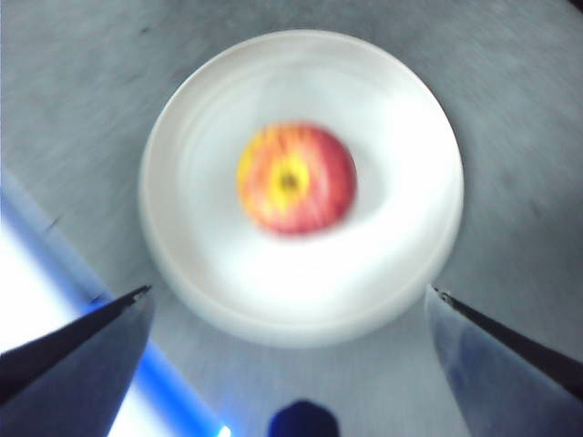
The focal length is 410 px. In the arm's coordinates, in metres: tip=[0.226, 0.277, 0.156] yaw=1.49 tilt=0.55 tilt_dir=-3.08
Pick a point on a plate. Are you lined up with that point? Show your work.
Plate: pixel (319, 289)
Spot straight below the gripper: (314, 292)
Error right in the image ≈ 0.004 m
Error up in the image ≈ 0.002 m
Image right, in the arm's axes = (cos(yaw), sin(yaw)) = (cos(1.49), sin(1.49)) = (0.081, 0.997)
Image up, in the arm's axes = (-sin(yaw), cos(yaw)) = (-0.997, 0.081)
Move = error right × image right + error up × image up = 0.004 × (0.081, 0.997) + 0.002 × (-0.997, 0.081) = (-0.002, 0.004) m
New position = tip + move = (0.226, 0.277) + (-0.002, 0.004) = (0.224, 0.281) m
Distance to move = √((-0.002)² + 0.004²) = 0.004 m
Lined up (within 0.02 m)? 0.004 < 0.02, so yes
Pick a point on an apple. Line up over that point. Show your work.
Apple: pixel (296, 172)
Spot straight below the gripper: (314, 292)
Error right in the image ≈ -0.007 m
Error up in the image ≈ 0.065 m
Image right, in the arm's axes = (cos(yaw), sin(yaw)) = (cos(1.49), sin(1.49)) = (0.081, 0.997)
Image up, in the arm's axes = (-sin(yaw), cos(yaw)) = (-0.997, 0.081)
Move = error right × image right + error up × image up = -0.007 × (0.081, 0.997) + 0.065 × (-0.997, 0.081) = (-0.065, -0.002) m
New position = tip + move = (0.226, 0.277) + (-0.065, -0.002) = (0.161, 0.275) m
Distance to move = √((-0.065)² + (-0.002)²) = 0.065 m
Lined up before moving (within 0.02 m)? 0.065 ≥ 0.02, so no
